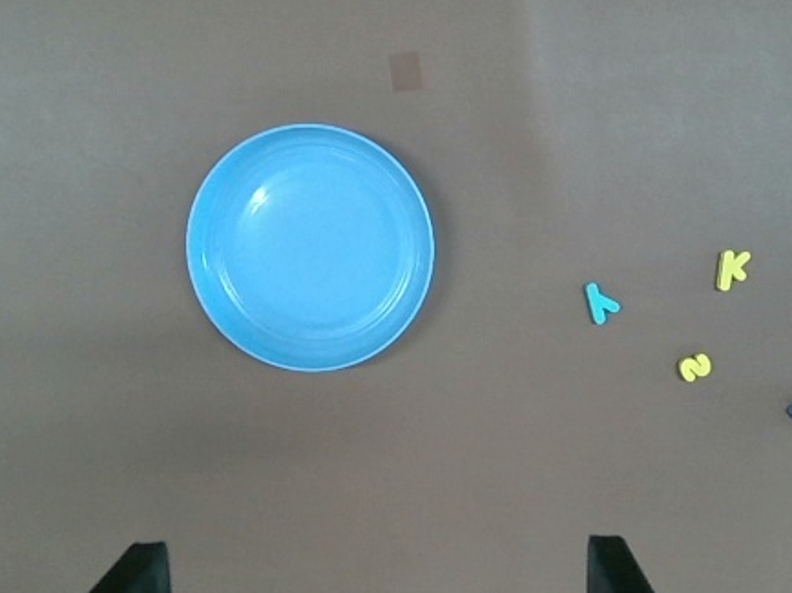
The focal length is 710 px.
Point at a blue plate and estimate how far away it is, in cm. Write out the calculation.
Pixel: (309, 232)
Edge pixels: (310, 124), (310, 371)
Span in pixels = 371 - 124 = 247 px
Real span ≈ 19.8 cm
Depth = focal length × real span / span in pixels = 710 × 19.8 / 247 = 56.9 cm
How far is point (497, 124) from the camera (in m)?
0.572
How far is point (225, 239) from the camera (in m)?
0.577
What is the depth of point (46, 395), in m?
0.609
